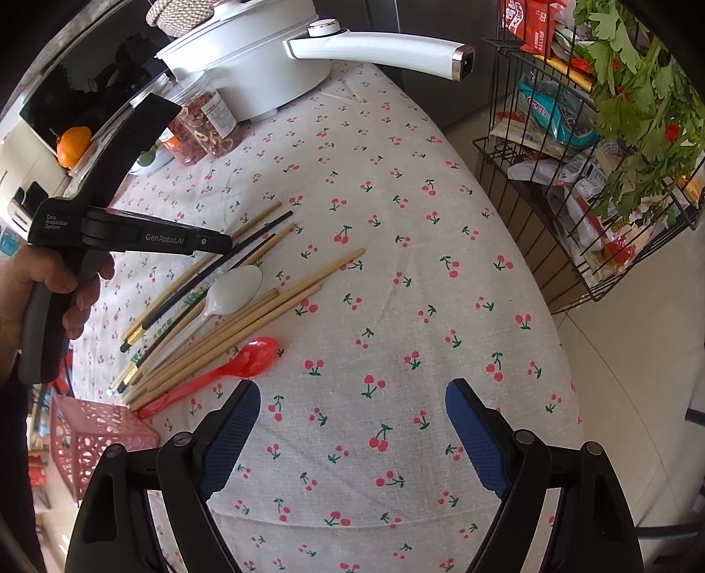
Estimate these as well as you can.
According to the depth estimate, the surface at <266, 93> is 9.9 inches from the camera.
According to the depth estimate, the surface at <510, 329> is 6.3 inches from the camera.
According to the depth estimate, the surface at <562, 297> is 12.7 inches from the camera.
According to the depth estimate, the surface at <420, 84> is 16.9 inches from the camera.
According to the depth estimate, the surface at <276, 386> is 7.2 inches from the camera.
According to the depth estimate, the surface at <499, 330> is 6.4 inches from the camera.
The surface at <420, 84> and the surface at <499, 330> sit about 22.7 inches from each other.
